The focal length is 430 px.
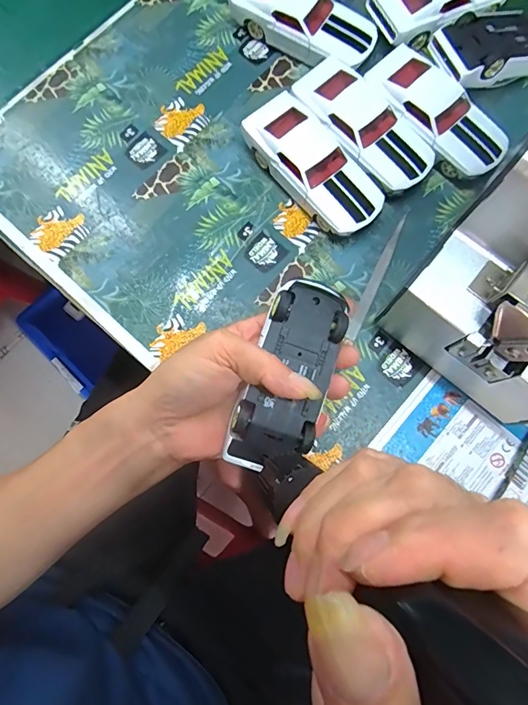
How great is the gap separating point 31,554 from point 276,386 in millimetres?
200

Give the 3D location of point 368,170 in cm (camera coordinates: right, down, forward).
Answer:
(8.5, -14.8, 34.7)

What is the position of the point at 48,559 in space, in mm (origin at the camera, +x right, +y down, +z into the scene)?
(-146, 140, 289)

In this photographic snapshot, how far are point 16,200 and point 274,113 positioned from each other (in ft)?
0.750

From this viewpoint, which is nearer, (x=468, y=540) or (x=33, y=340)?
(x=468, y=540)

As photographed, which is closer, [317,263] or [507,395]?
[507,395]

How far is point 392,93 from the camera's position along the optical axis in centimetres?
34.5

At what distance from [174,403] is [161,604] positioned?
0.276 m

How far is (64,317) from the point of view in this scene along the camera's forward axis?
105.9 cm

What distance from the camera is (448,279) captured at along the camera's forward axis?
26.2 centimetres

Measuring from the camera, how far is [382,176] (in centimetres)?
34.3

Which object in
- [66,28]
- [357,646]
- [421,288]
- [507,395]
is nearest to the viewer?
[357,646]

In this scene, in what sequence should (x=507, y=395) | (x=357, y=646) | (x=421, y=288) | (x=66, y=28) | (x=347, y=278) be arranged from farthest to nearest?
1. (x=66, y=28)
2. (x=347, y=278)
3. (x=507, y=395)
4. (x=421, y=288)
5. (x=357, y=646)

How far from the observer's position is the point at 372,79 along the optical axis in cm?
34.6

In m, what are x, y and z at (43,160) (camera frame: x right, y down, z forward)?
(-0.190, -0.165, 0.367)

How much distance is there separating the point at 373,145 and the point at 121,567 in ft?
1.498

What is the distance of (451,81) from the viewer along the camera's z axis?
341 mm

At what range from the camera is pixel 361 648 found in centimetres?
8.4

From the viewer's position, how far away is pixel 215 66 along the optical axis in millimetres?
387

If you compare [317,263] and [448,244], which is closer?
[448,244]

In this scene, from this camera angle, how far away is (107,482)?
272 millimetres

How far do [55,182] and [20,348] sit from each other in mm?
872

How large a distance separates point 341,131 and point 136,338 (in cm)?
23.4
